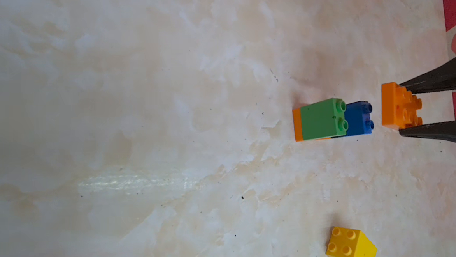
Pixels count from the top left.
- Jaw opening for the green lego brick seen at (321, 116)? Use centimeters. Reply in plain English.
- Looks like 4.0 cm.
- How far from the camera would you say the green lego brick seen at (321, 116) is? Use centimeters. Reply in plain English.
- 24.1 cm from the camera.
- Can you tell how far the yellow brick seen at (350, 250) is from the camera? Use centimeters. Reply in plain English.
- About 26.2 cm.
